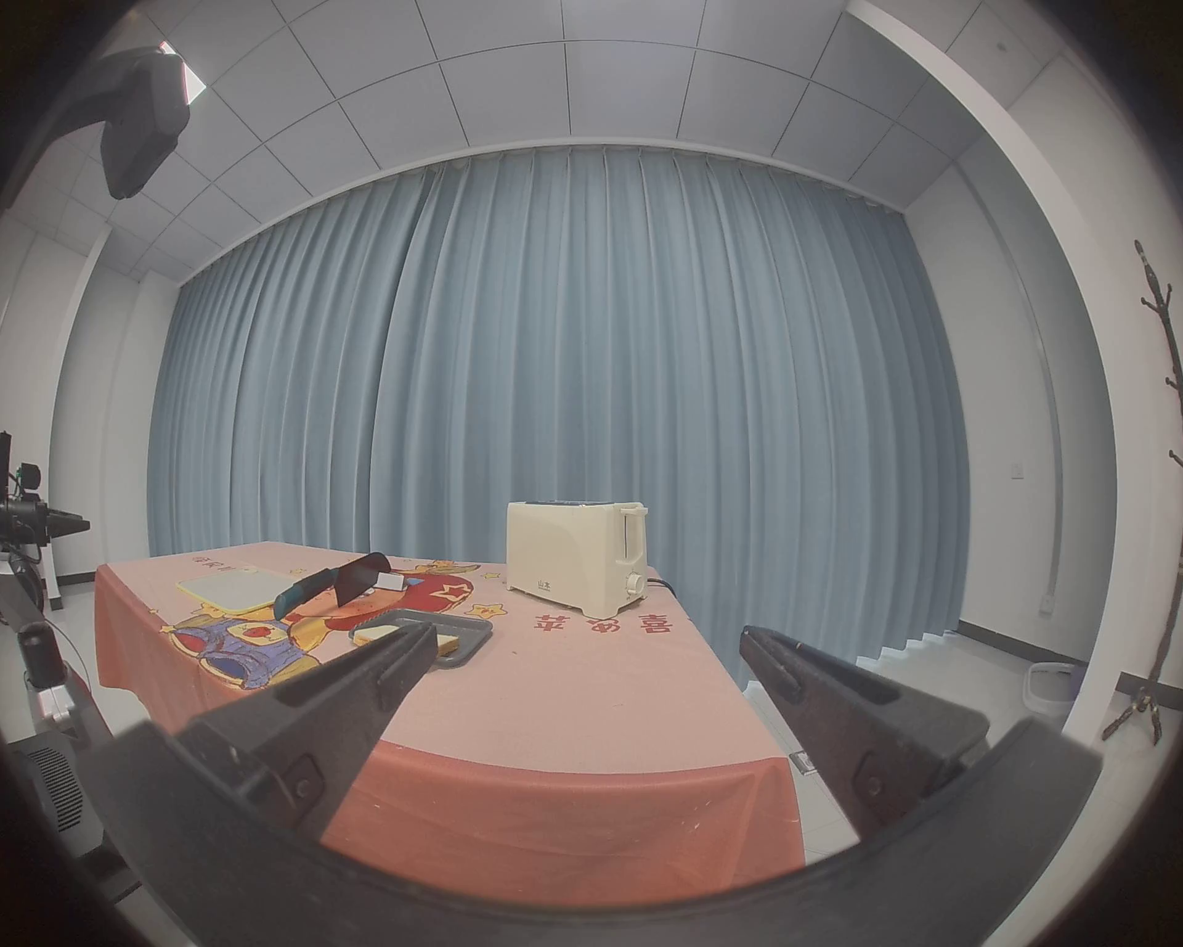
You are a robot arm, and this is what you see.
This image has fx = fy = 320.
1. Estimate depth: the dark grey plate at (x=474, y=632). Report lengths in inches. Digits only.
14.3
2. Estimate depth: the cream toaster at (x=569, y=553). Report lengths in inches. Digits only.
18.1
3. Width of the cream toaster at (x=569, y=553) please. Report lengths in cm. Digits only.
15.7
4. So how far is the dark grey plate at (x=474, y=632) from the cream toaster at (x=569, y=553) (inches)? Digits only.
6.7
